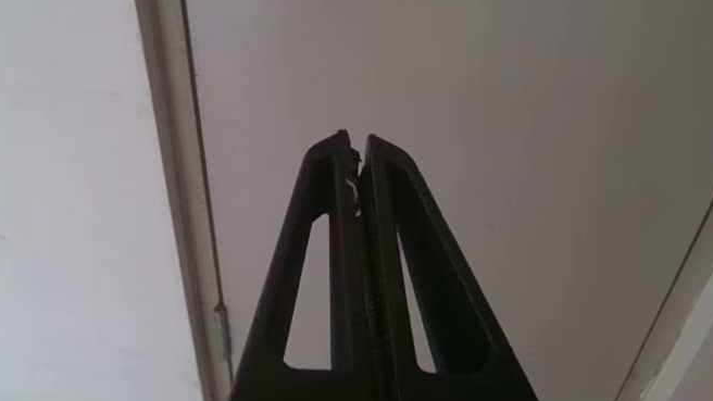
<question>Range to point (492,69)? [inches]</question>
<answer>About 24.7 inches from the camera.</answer>
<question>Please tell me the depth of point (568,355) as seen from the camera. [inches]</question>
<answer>Roughly 34.0 inches.</answer>
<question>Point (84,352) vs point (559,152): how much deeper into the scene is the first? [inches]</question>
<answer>8.4 inches.</answer>
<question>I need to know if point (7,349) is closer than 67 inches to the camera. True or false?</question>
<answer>True.</answer>
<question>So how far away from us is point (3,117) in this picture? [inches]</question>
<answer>The depth is 25.9 inches.</answer>
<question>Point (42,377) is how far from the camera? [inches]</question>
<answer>Around 36.9 inches.</answer>
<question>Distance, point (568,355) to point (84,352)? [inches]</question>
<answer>roughly 23.8 inches</answer>
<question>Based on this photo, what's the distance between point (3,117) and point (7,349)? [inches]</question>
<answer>15.3 inches</answer>
